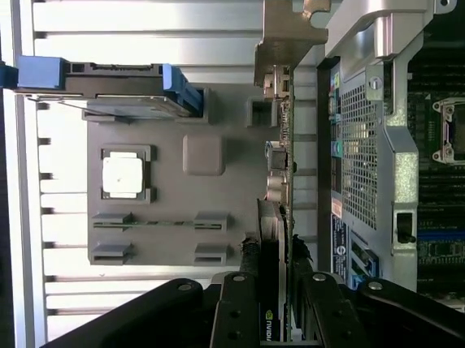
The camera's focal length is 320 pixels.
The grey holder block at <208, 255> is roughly 3.5 cm across.
